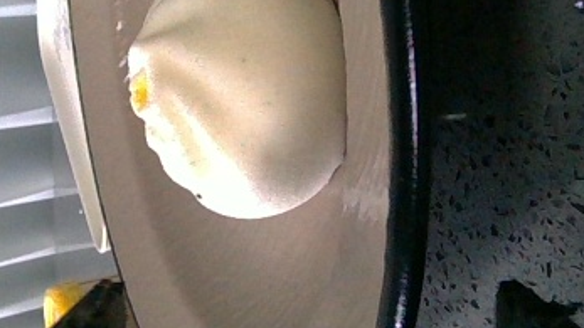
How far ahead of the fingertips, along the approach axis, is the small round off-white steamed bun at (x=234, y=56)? approx. 1.6 inches
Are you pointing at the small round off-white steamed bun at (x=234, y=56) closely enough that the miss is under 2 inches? yes
